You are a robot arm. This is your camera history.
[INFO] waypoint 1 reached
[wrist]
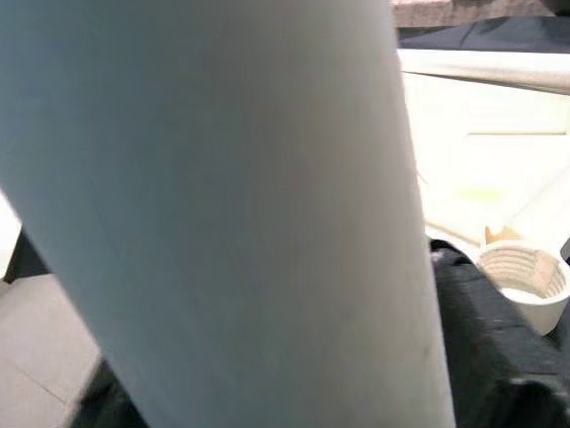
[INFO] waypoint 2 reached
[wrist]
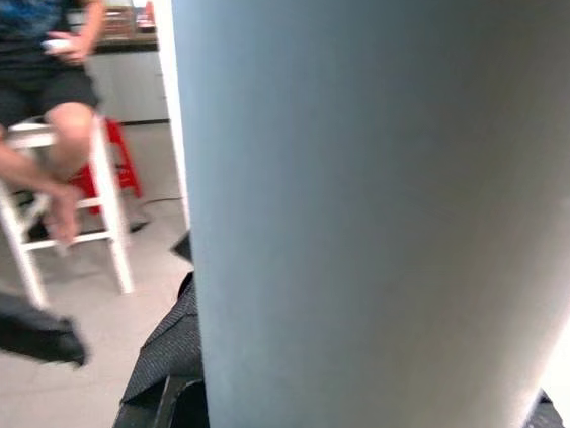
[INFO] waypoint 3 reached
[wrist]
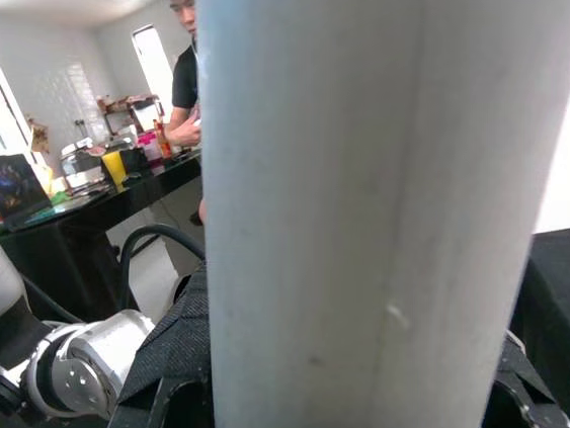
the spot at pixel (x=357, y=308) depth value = 5 centimetres.
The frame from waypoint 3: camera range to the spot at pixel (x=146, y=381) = 6 centimetres.
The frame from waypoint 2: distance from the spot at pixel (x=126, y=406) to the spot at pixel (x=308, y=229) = 4 centimetres.
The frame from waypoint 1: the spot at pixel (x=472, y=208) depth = 36 centimetres.
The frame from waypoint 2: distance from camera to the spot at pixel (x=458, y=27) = 4 centimetres.
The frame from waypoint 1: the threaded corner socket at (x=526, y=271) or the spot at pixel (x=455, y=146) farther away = The spot at pixel (x=455, y=146).
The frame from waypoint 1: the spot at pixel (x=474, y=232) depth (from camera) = 33 centimetres.
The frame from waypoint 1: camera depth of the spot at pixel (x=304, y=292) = 5 centimetres.
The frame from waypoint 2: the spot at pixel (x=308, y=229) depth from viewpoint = 5 centimetres.
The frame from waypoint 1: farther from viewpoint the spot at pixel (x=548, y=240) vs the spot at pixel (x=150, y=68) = The spot at pixel (x=548, y=240).
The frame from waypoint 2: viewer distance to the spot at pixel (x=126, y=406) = 6 centimetres.
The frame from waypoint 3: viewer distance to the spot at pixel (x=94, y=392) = 27 centimetres.
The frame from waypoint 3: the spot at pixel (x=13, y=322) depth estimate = 29 centimetres.
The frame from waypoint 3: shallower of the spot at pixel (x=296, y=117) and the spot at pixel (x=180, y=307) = The spot at pixel (x=296, y=117).
